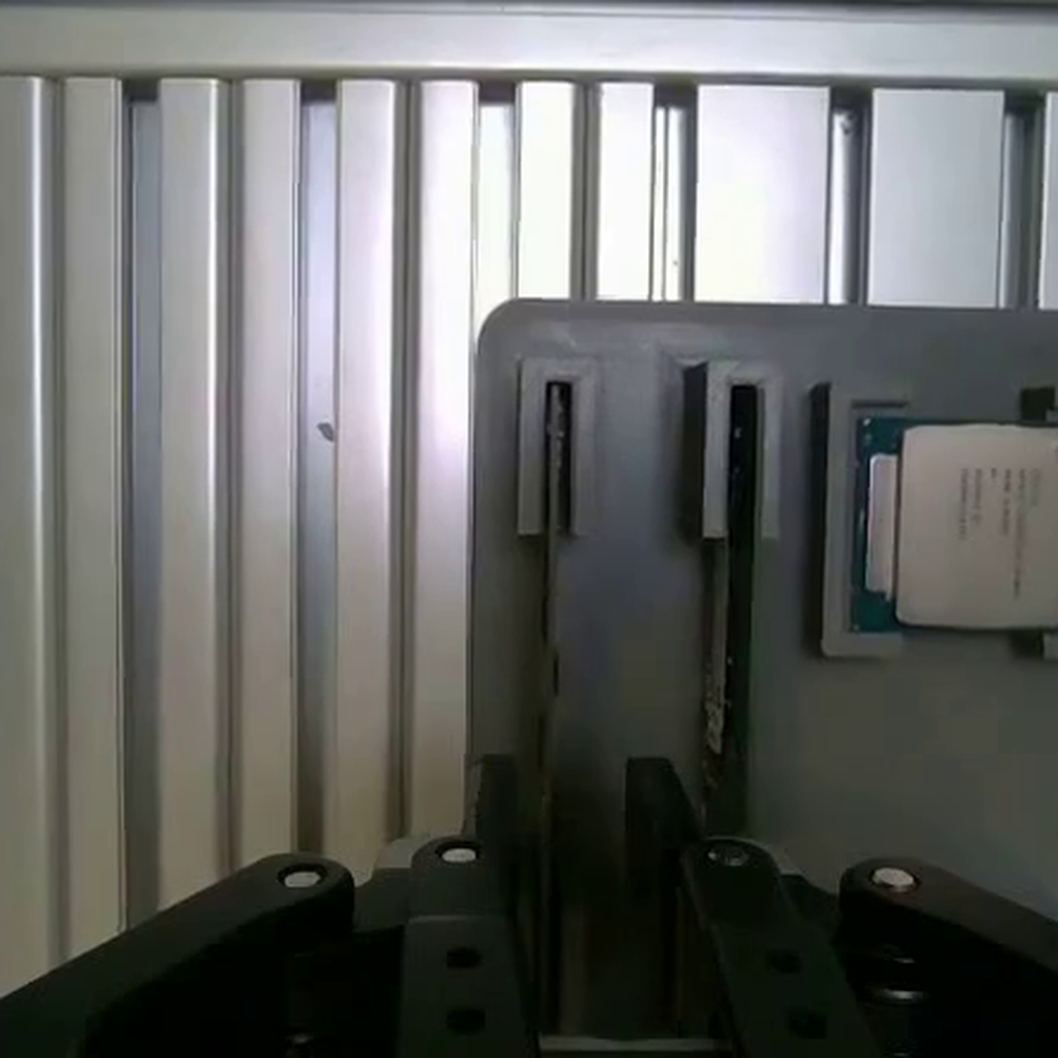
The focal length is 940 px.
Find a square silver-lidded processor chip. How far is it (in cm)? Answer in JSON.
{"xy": [987, 529], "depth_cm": 19.3}
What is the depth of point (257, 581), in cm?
21.7
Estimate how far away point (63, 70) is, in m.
0.21
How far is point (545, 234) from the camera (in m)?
0.21
